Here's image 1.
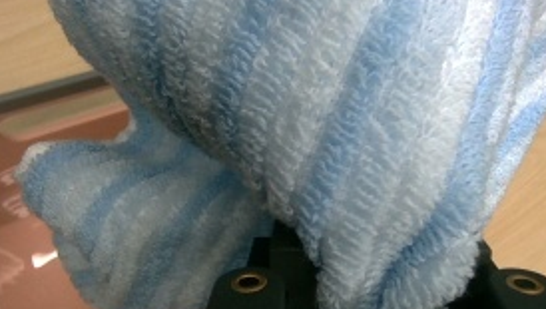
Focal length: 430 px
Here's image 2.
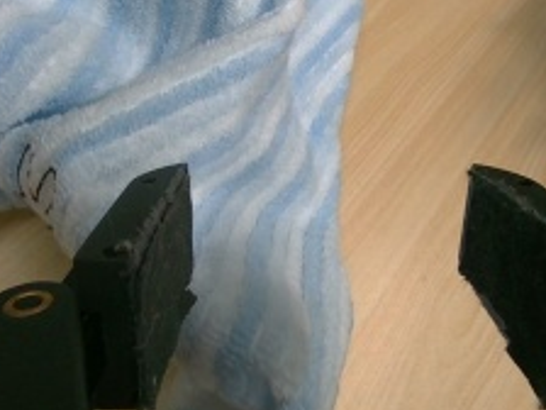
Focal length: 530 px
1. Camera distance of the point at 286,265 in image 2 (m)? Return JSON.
{"answer_m": 0.154}
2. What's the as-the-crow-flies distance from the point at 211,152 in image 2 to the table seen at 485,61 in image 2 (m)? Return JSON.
{"answer_m": 0.201}
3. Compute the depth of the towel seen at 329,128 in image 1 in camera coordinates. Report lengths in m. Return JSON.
{"answer_m": 0.071}
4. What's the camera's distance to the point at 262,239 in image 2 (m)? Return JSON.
{"answer_m": 0.159}
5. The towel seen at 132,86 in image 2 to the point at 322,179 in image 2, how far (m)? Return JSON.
{"answer_m": 0.092}
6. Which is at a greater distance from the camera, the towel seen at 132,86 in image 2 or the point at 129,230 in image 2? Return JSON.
{"answer": "towel seen at 132,86 in image 2"}
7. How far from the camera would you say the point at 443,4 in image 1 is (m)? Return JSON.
{"answer_m": 0.066}
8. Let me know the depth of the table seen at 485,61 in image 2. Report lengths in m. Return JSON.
{"answer_m": 0.283}
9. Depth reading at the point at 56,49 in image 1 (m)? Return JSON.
{"answer_m": 0.358}
